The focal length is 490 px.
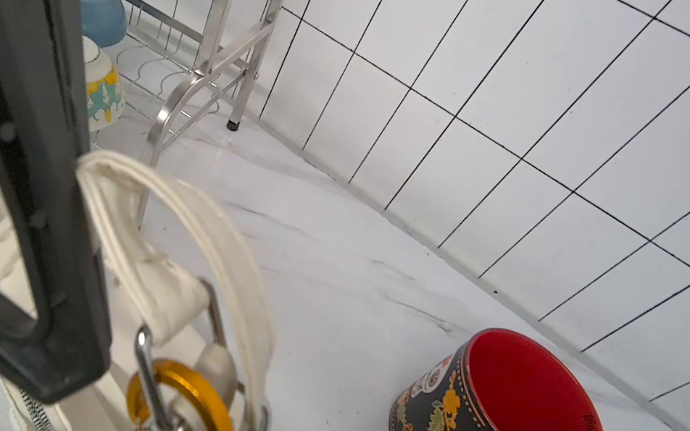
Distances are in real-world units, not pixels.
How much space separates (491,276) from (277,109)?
32.9 cm

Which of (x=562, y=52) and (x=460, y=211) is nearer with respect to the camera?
(x=562, y=52)

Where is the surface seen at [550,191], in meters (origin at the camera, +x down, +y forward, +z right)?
(-0.026, 0.592, 0.200)

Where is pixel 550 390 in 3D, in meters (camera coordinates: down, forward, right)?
(0.124, 0.449, 0.148)

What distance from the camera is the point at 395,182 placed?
0.662 meters

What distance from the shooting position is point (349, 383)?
47.6 cm

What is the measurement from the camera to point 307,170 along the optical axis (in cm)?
63.2

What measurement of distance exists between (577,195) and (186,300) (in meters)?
0.548

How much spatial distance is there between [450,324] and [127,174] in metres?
0.529

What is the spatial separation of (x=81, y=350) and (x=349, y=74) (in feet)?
1.859

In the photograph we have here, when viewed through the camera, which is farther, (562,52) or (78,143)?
(562,52)

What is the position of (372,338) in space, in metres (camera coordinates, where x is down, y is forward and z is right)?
(0.113, 0.521, 0.020)

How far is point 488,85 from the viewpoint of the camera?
0.565 meters

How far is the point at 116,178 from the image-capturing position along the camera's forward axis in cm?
8.8

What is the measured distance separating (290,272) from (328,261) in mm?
52

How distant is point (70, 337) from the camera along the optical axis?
0.274ft

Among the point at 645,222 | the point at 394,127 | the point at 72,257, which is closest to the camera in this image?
the point at 72,257

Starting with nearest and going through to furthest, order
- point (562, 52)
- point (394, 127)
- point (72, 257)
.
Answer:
1. point (72, 257)
2. point (562, 52)
3. point (394, 127)

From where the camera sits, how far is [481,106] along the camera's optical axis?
1.899 ft

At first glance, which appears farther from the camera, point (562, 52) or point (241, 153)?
point (241, 153)

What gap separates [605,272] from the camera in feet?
1.993

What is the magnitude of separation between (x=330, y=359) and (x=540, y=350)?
0.166 m

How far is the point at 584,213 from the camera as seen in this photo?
23.18 inches
